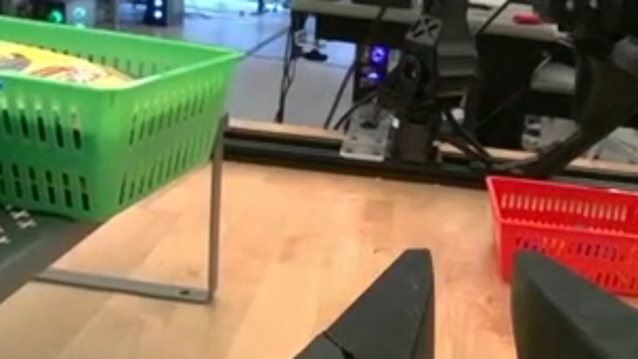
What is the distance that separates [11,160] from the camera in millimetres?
273

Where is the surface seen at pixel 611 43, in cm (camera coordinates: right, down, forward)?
(23.8, -11.1, 52.2)

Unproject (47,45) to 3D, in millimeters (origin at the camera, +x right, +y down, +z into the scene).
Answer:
(-131, -66, 350)

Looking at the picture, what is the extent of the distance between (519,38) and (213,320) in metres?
0.749

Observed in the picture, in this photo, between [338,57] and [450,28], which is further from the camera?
[338,57]

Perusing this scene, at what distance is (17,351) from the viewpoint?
0.426 metres

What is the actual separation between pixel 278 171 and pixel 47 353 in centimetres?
37.0

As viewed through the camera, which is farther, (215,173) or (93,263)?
(93,263)

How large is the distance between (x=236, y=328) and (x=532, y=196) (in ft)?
0.979

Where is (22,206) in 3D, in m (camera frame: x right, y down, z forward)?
(-0.113, 0.010, 0.281)

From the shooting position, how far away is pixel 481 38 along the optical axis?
104.4 cm

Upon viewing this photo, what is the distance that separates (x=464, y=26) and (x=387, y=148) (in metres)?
0.171

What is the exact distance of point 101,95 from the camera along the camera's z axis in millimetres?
253

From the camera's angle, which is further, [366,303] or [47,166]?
[47,166]

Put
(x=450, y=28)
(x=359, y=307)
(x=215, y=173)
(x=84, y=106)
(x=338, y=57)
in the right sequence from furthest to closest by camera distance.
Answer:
1. (x=338, y=57)
2. (x=450, y=28)
3. (x=215, y=173)
4. (x=84, y=106)
5. (x=359, y=307)

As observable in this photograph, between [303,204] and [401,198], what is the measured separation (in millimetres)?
106

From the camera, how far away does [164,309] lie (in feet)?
1.561

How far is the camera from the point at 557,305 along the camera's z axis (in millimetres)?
81

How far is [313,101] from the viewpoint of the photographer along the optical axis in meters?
1.351

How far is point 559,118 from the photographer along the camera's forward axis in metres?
1.062

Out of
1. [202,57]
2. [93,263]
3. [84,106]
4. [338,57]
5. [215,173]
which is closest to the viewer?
[84,106]

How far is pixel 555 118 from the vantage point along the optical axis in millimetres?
1063

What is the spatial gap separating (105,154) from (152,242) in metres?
0.318
